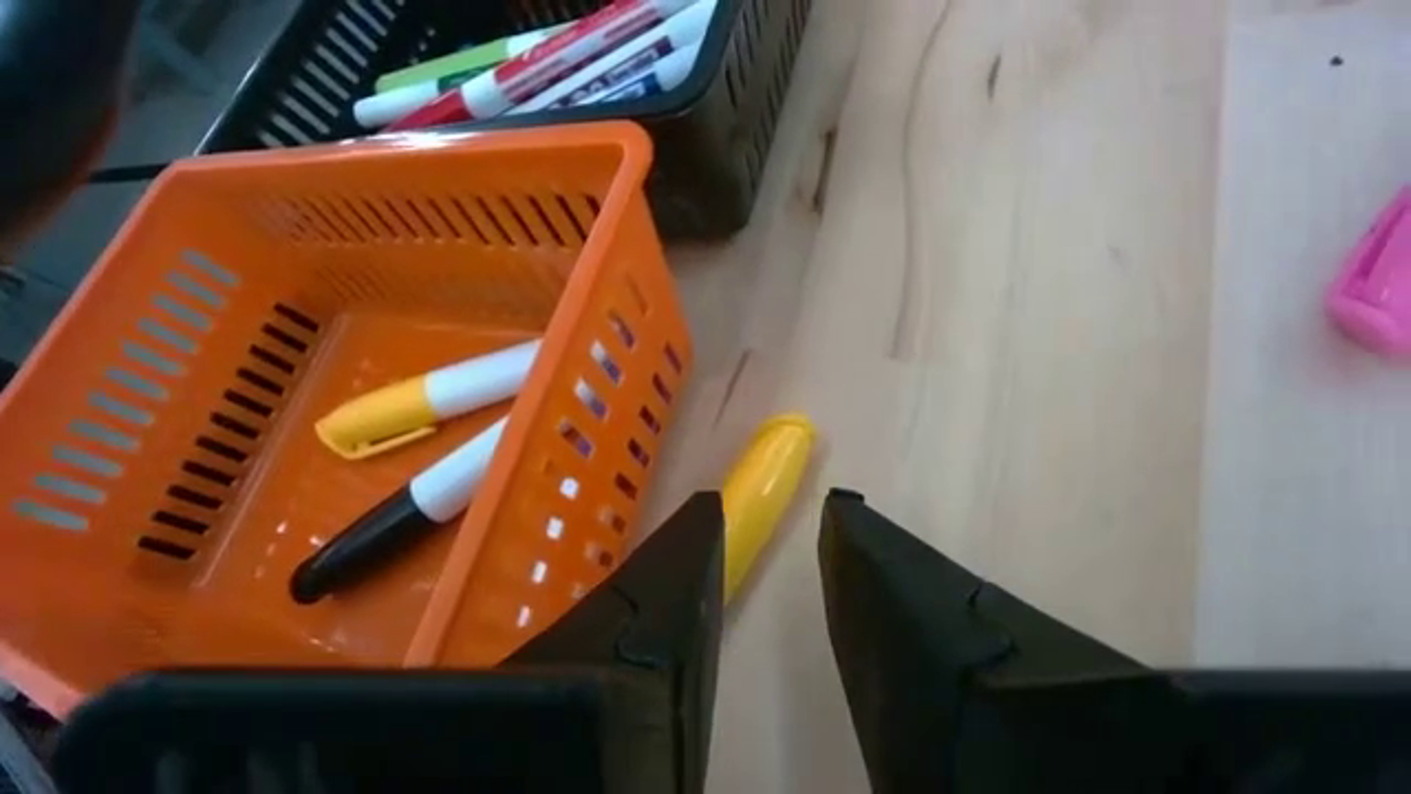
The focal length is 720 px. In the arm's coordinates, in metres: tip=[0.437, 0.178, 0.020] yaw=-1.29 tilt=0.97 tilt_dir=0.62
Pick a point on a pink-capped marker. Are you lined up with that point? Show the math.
Pink-capped marker: pixel (1370, 290)
Spot straight below the gripper: (829, 576)
Error right in the image ~ 0.093 m
Error up in the image ~ 0.034 m
Image right, in the arm's axes = (cos(yaw), sin(yaw)) = (cos(-1.29), sin(-1.29)) = (0.277, -0.961)
Image up, in the arm's axes = (-sin(yaw), cos(yaw)) = (0.961, 0.277)
Move = error right * image right + error up * image up = 0.093 * (0.277, -0.961) + 0.034 * (0.961, 0.277) = (0.058, -0.080) m
Goal = tip + move = (0.437, 0.178) + (0.058, -0.080) = (0.495, 0.098) m
Length of the move = sqrt(0.058**2 + (-0.080)**2) = 0.099 m
Lined up (within 0.02 m)? 0.099 >= 0.02, so no
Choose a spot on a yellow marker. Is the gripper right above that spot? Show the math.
Yellow marker: pixel (393, 415)
Spot straight below the gripper: (829, 576)
Error right in the image ~ -0.100 m
Error up in the image ~ 0.048 m
Image right, in the arm's axes = (cos(yaw), sin(yaw)) = (cos(-1.29), sin(-1.29)) = (0.277, -0.961)
Image up, in the arm's axes = (-sin(yaw), cos(yaw)) = (0.961, 0.277)
Move = error right * image right + error up * image up = -0.100 * (0.277, -0.961) + 0.048 * (0.961, 0.277) = (0.018, 0.109) m
Goal = tip + move = (0.437, 0.178) + (0.018, 0.109) = (0.455, 0.287) m
Length of the move = sqrt(0.018**2 + 0.109**2) = 0.110 m
Lined up (within 0.02 m)? 0.110 >= 0.02, so no
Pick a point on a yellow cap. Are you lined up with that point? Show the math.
Yellow cap: pixel (761, 484)
Spot straight below the gripper: (829, 576)
Error right in the image ~ -0.008 m
Error up in the image ~ 0.016 m
Image right, in the arm's axes = (cos(yaw), sin(yaw)) = (cos(-1.29), sin(-1.29)) = (0.277, -0.961)
Image up, in the arm's axes = (-sin(yaw), cos(yaw)) = (0.961, 0.277)
Move = error right * image right + error up * image up = -0.008 * (0.277, -0.961) + 0.016 * (0.961, 0.277) = (0.013, 0.012) m
Goal = tip + move = (0.437, 0.178) + (0.013, 0.012) = (0.450, 0.190) m
Length of the move = sqrt(0.013**2 + 0.012**2) = 0.018 m
Lined up (within 0.02 m)? 0.018 < 0.02, so yes
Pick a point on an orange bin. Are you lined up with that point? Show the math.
Orange bin: pixel (316, 272)
Spot straight below the gripper: (829, 576)
Error right in the image ~ -0.131 m
Error up in the image ~ 0.096 m
Image right, in the arm's axes = (cos(yaw), sin(yaw)) = (cos(-1.29), sin(-1.29)) = (0.277, -0.961)
Image up, in the arm's axes = (-sin(yaw), cos(yaw)) = (0.961, 0.277)
Move = error right * image right + error up * image up = -0.131 * (0.277, -0.961) + 0.096 * (0.961, 0.277) = (0.056, 0.152) m
Goal = tip + move = (0.437, 0.178) + (0.056, 0.152) = (0.493, 0.330) m
Length of the move = sqrt(0.056**2 + 0.152**2) = 0.162 m
Lined up (within 0.02 m)? 0.162 >= 0.02, so no
